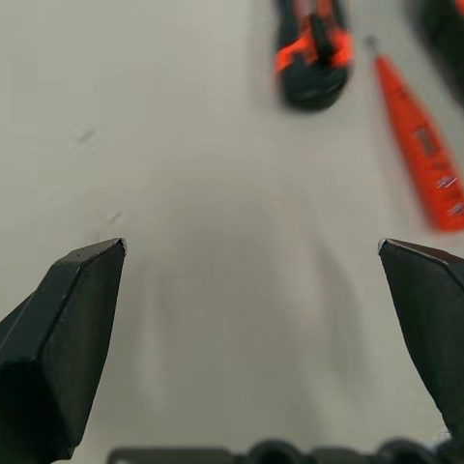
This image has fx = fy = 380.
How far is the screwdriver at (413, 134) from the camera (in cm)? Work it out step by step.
Real span ≈ 1.8 cm
Edge pixels: (398, 143), (435, 124)
Span in the image = √((435 − 398)² + (143 − 124)²) = 42 px
Depth = focal length × real span / span in the image = 380 × 1.8 / 42 = 16.3 cm
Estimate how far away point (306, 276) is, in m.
0.154
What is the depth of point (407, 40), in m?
0.205
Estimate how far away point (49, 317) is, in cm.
6.3
